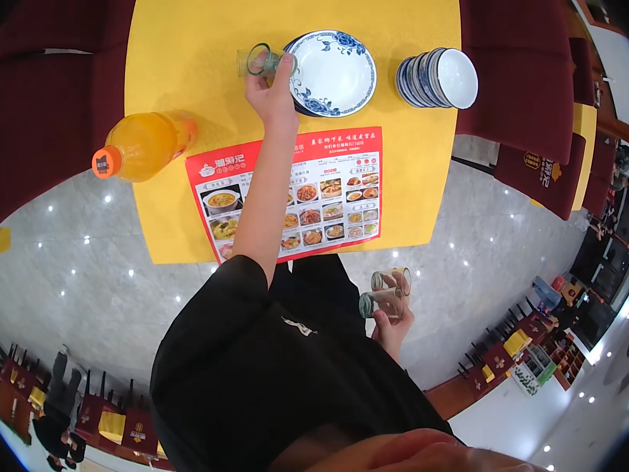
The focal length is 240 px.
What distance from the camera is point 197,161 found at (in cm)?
42.6

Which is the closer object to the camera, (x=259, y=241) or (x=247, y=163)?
(x=259, y=241)

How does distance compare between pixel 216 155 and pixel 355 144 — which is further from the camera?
pixel 355 144

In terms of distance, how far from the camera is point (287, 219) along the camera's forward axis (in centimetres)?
54.1

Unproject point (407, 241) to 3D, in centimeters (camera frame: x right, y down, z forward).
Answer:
(26.7, 1.8, 65.7)

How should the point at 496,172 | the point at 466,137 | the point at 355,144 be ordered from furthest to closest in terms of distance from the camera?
the point at 466,137, the point at 496,172, the point at 355,144

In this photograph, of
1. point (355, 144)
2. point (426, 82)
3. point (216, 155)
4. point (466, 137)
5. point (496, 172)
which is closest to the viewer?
point (426, 82)

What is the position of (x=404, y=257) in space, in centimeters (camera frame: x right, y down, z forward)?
(64.4, 15.5, 164.3)

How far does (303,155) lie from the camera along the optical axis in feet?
1.57

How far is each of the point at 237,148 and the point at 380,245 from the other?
1.436 ft

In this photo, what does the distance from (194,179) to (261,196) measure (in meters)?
0.19

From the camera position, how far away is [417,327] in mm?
2164

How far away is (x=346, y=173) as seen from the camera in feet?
1.71

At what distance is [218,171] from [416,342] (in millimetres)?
2657

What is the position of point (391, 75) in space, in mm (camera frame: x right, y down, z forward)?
(171, -348, 424)

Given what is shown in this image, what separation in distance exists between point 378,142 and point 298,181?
0.650ft

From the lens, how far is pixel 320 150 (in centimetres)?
48.2

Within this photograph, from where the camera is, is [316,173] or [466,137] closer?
[316,173]

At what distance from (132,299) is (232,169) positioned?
1408mm

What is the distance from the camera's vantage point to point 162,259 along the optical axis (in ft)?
1.67

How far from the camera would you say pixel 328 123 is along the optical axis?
18.01 inches

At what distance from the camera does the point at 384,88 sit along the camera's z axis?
43.6 cm

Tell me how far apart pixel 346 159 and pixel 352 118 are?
9.1 centimetres
